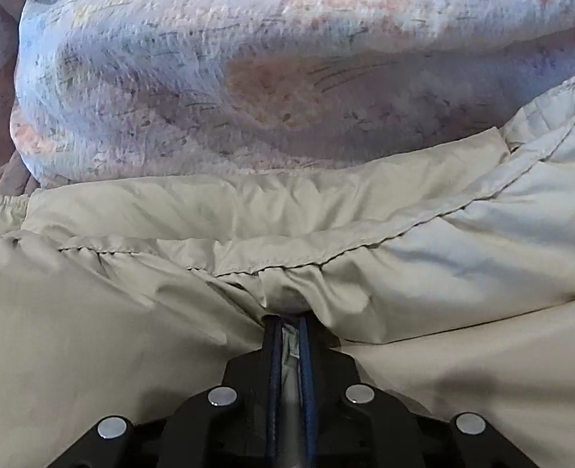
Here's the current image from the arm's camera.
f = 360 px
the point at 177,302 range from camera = 11.5 centimetres
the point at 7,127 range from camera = 16.2 centimetres
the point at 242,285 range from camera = 11.8 centimetres
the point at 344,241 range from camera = 11.6 centimetres
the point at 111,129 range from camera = 13.4 centimetres
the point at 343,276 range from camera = 11.4 centimetres
